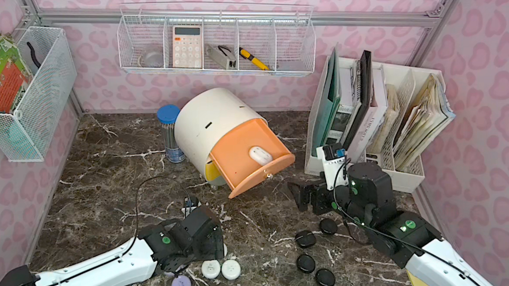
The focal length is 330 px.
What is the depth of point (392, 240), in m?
0.525
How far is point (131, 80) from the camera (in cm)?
117.0
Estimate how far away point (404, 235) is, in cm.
52.2
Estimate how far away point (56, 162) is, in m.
1.134
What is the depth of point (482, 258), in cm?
85.8
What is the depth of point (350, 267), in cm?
86.2
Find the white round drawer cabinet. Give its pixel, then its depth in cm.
(204, 116), 93.1 cm
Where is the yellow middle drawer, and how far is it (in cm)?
(211, 171), 87.4 cm
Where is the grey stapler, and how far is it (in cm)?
(225, 62), 91.2 cm
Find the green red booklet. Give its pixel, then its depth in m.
(1, 76), 0.747 m
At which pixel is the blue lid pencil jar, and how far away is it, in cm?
(167, 114), 94.2 cm
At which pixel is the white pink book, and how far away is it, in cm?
(369, 126), 92.3 cm
